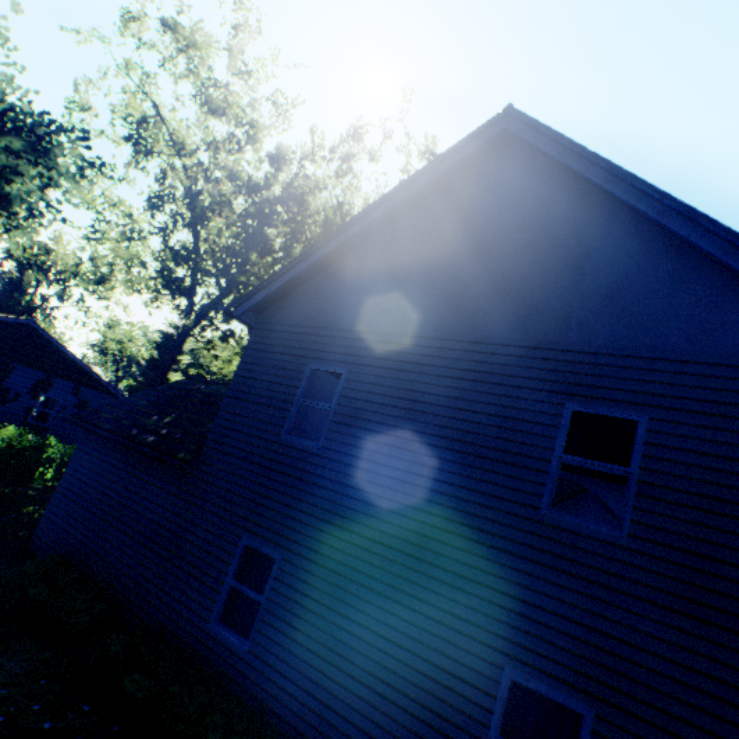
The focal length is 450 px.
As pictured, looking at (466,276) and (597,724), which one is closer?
(597,724)

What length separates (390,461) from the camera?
728 cm

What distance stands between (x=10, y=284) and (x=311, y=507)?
7497 cm

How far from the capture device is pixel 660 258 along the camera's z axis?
630cm

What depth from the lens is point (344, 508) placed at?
24.2 ft

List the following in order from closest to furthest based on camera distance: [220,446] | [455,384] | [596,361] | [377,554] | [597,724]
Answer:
[597,724] < [596,361] < [377,554] < [455,384] < [220,446]

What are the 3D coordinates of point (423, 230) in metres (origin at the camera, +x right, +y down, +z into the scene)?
(1.10, -2.77, 8.94)

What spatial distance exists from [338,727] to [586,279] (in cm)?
744

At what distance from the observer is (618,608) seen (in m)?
4.95

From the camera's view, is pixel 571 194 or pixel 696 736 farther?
pixel 571 194

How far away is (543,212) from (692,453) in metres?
4.55

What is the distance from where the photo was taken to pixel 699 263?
5989mm

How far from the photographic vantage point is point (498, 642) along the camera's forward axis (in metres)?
5.45

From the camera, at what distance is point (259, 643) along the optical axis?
23.7 feet

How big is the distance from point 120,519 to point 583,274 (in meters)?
10.8

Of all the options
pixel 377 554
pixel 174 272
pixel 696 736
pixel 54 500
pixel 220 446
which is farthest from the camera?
pixel 174 272

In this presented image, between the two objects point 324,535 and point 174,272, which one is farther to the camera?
point 174,272

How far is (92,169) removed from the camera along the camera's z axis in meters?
24.3

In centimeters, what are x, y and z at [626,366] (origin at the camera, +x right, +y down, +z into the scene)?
(354, -4, 595)

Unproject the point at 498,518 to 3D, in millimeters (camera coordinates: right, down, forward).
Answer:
(1807, 2072, 6041)

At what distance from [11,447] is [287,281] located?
53.0ft

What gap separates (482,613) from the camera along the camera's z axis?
224 inches

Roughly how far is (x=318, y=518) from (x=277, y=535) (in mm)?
891
